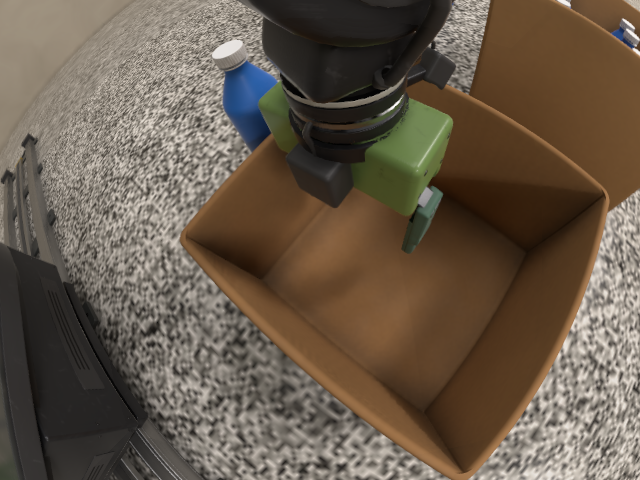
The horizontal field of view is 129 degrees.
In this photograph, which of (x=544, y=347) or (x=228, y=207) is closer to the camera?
(x=544, y=347)

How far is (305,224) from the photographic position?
14.64 inches

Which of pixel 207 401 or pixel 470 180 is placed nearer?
pixel 470 180

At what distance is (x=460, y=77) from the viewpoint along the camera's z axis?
17.37 inches

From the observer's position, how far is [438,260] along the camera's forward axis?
0.333 metres

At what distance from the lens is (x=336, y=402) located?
1.003ft

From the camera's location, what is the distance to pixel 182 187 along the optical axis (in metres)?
0.465

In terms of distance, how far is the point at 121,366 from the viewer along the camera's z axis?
1.216 ft

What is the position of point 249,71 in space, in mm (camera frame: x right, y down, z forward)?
(-64, -152, 219)

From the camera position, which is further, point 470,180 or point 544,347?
point 470,180

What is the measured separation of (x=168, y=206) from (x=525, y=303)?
21.38 inches

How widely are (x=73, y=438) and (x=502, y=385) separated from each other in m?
0.404

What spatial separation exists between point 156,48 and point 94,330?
38.26 inches

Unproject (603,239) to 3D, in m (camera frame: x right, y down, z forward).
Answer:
(0.454, -0.001, 0.291)

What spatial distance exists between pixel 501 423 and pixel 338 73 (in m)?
0.210

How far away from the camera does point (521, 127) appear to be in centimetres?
18.7

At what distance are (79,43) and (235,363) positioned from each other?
278.5 cm

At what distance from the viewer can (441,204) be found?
35.6 cm

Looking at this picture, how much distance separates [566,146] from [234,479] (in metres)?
0.659

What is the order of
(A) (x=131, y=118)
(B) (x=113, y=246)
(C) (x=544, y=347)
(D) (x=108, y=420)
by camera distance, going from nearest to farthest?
1. (C) (x=544, y=347)
2. (D) (x=108, y=420)
3. (B) (x=113, y=246)
4. (A) (x=131, y=118)

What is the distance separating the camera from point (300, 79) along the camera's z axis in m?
0.097

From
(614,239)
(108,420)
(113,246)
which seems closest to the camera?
(108,420)

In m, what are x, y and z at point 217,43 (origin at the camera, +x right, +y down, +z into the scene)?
(-0.298, -0.570, 0.647)
